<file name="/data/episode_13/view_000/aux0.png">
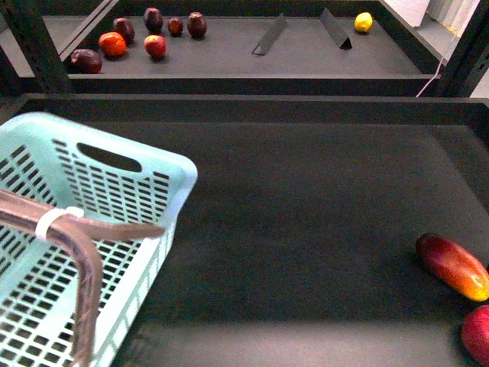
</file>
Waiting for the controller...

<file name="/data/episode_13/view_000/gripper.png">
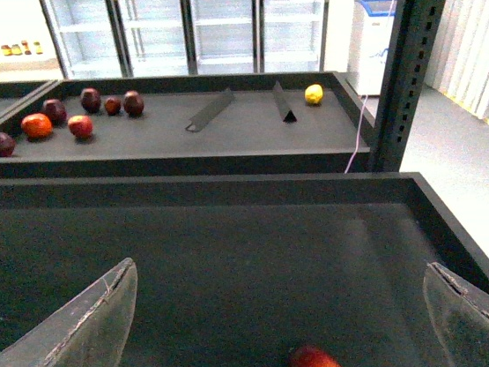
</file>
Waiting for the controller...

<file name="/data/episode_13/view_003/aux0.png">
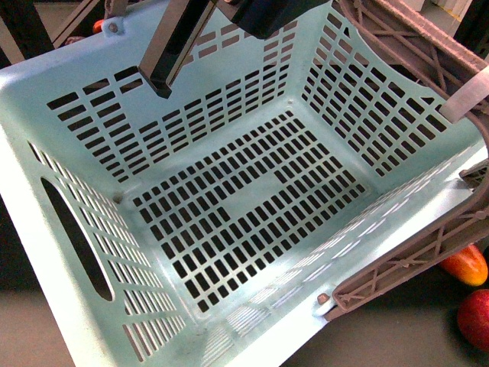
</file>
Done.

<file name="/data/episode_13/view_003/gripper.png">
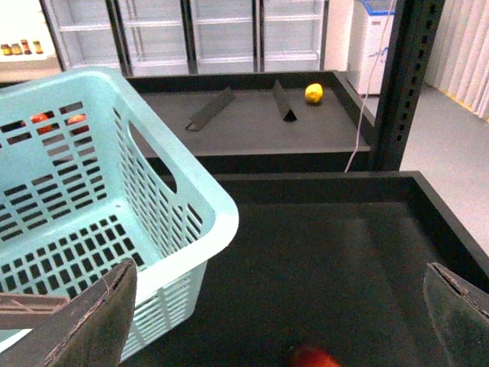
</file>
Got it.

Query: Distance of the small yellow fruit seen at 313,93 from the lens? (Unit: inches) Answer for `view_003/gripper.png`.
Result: Roughly 51.7 in.
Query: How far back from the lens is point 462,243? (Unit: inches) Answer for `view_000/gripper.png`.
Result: That's 23.2 in.
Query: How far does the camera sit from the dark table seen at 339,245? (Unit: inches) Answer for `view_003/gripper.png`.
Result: Its depth is about 27.1 in.
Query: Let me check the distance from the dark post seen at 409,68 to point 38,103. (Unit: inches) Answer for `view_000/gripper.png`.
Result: My estimate is 50.3 in.
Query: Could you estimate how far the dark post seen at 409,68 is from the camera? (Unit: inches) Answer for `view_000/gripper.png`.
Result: The dark post seen at 409,68 sits about 26.8 in away.
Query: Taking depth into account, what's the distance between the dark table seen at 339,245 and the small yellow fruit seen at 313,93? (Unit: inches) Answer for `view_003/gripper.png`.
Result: Just about 30.6 in.
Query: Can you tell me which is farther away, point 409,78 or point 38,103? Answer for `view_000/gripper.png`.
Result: It's point 38,103.
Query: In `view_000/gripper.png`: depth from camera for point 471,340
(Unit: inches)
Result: Estimated at 3.1 in.
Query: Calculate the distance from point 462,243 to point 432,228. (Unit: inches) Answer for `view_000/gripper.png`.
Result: About 3.7 in.
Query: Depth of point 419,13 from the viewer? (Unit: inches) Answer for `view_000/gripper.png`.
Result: Its depth is about 24.9 in.
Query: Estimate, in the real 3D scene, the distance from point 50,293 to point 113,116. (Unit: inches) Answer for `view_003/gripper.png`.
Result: 8.8 in
